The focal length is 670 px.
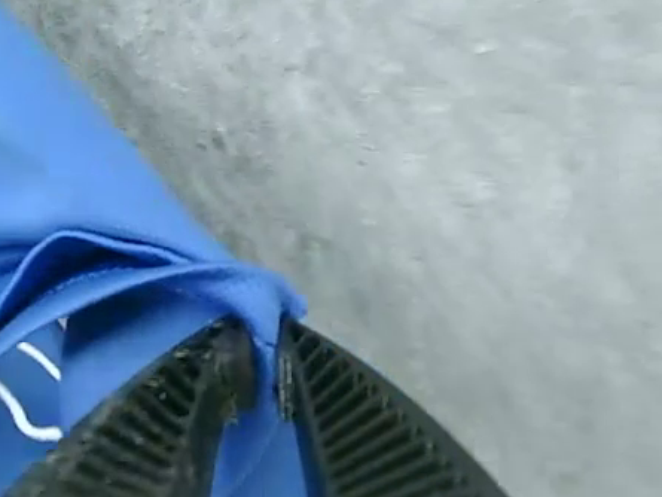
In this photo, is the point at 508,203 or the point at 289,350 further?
the point at 508,203

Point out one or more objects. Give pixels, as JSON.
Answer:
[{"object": "blue shirt", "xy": [26, 232]}]

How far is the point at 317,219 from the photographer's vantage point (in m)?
0.270

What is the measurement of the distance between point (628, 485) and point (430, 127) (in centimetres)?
17.7

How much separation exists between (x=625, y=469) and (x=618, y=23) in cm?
18.7

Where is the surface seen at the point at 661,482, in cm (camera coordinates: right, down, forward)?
(14.3, 10.2, 30.3)

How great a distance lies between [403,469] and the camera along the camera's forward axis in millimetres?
94

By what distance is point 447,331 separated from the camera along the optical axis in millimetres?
279

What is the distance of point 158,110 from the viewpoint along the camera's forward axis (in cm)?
25.6

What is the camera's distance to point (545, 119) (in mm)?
278

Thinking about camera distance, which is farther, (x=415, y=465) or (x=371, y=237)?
(x=371, y=237)

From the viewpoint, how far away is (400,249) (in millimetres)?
276

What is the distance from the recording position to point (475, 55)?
272 millimetres

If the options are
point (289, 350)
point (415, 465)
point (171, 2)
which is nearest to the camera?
point (415, 465)

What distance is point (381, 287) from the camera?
0.274m

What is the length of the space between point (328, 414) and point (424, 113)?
7.53 inches

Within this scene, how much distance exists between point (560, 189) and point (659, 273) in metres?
0.057

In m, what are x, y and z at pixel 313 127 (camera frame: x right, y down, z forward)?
(-0.007, -0.048, 0.269)
